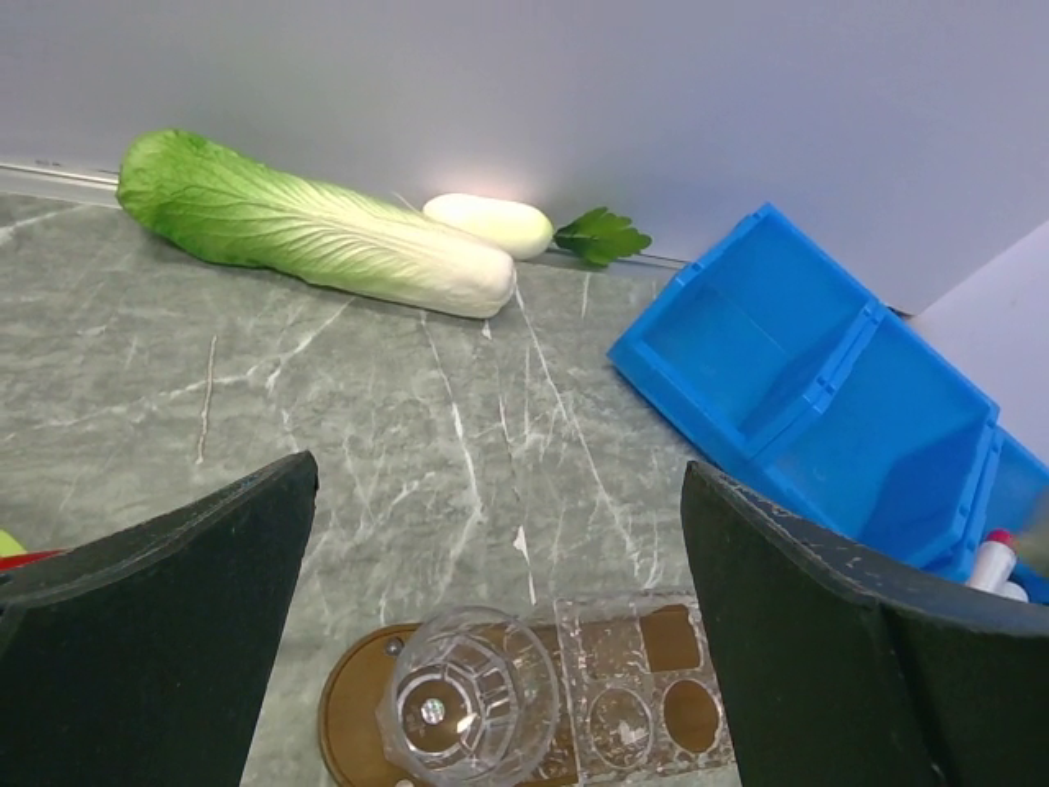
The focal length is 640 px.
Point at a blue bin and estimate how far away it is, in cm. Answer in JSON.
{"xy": [738, 353], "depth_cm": 68.8}
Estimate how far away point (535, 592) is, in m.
0.466
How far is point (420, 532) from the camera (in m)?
0.459
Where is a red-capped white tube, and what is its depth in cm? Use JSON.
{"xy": [995, 558], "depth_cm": 59.2}
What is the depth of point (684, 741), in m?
0.367
